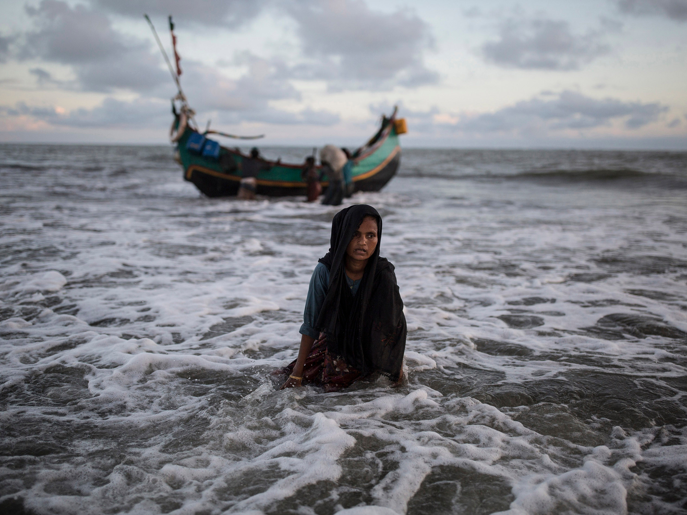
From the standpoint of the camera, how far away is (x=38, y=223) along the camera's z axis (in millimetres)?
9121

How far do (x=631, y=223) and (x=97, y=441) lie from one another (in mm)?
10868

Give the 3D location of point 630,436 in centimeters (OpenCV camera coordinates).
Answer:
(148, 92, 238)

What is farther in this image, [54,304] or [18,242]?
[18,242]

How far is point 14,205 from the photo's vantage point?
11468mm

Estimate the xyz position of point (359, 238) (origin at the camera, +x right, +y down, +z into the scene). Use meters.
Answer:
(0.09, -0.10, 2.43)

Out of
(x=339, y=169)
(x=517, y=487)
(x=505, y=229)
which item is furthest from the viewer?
(x=339, y=169)

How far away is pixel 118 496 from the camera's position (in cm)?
191

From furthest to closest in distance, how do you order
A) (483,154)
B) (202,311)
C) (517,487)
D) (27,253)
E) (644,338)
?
(483,154)
(27,253)
(202,311)
(644,338)
(517,487)

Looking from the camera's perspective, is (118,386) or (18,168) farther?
(18,168)

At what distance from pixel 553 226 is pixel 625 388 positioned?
7.51 m

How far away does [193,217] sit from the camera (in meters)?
10.9

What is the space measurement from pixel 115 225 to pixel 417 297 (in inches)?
269

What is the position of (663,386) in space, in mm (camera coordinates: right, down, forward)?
(2021, 814, 2919)

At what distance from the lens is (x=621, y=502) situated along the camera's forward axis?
1.89 m

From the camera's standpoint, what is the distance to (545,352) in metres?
3.53

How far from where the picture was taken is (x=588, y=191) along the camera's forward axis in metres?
19.0

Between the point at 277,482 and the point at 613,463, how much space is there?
5.04ft

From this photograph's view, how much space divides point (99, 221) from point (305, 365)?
8.45 metres

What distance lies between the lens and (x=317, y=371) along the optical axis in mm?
2876

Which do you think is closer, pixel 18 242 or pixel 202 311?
pixel 202 311

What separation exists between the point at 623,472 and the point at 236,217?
10059 mm

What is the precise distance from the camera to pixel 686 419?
2.54 meters
